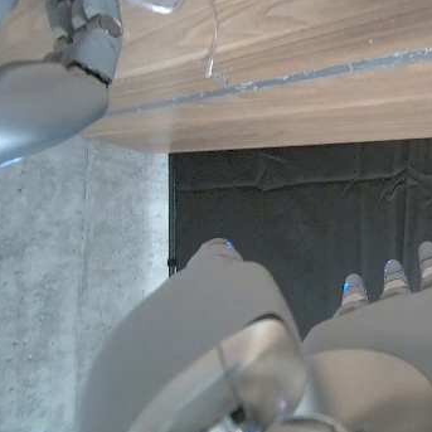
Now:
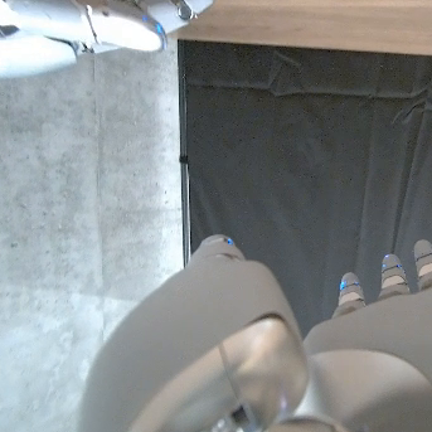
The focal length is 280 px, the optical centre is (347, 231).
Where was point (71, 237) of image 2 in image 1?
[42, 367]
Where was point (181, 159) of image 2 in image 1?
[170, 262]
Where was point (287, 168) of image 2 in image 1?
[279, 256]
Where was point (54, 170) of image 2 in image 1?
[33, 294]
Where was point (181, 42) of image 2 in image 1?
[172, 155]
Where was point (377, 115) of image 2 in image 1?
[363, 195]
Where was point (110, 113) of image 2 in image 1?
[98, 228]
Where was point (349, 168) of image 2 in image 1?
[342, 248]
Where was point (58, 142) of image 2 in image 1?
[40, 264]
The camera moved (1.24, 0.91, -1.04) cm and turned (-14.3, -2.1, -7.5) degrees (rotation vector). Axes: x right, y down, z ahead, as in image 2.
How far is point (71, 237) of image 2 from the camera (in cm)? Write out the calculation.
Same point in image 1: (42, 367)
Lens distortion: small, but non-square pixels can throw off triangulation
Depth by eye ≈ 76.6 cm
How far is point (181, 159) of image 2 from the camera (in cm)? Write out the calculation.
Same point in image 1: (170, 262)
Lens distortion: small, but non-square pixels can throw off triangulation
Depth by eye ≈ 92.2 cm
